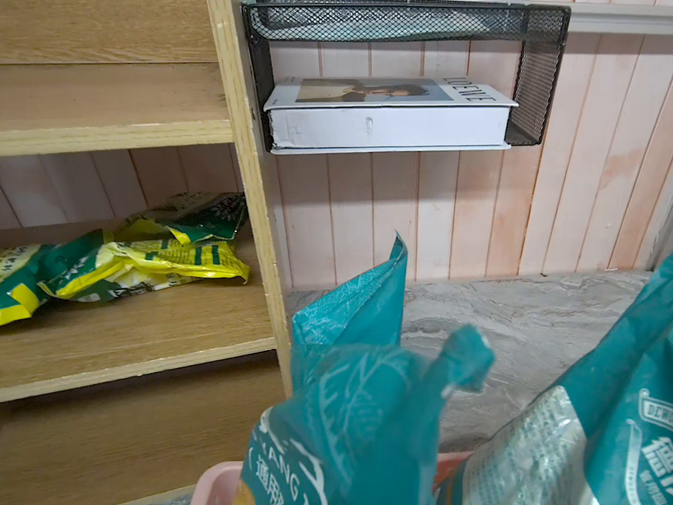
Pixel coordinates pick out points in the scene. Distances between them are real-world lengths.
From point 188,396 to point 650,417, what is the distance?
44.8cm

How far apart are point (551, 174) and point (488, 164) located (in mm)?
111

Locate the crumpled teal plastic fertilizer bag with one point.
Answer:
[337, 438]

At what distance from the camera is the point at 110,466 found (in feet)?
1.32

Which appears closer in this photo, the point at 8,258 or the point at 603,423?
the point at 603,423

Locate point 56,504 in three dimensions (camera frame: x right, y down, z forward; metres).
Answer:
(-0.249, 0.215, 0.375)

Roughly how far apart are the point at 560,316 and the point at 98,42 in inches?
25.11

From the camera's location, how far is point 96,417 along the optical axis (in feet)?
1.49

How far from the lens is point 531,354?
1.606 feet

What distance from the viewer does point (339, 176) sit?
601 mm

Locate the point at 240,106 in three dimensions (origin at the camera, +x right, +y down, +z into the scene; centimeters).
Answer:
(-4.7, -6.9, 21.9)

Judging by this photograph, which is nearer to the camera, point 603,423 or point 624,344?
point 603,423

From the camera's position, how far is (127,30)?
0.42m

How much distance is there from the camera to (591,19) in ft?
1.59

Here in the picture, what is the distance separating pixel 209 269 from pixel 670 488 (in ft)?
1.05

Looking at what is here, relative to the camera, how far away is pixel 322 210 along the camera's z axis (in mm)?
625

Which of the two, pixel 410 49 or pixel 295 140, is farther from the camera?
pixel 410 49

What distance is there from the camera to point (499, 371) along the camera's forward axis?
47.3cm
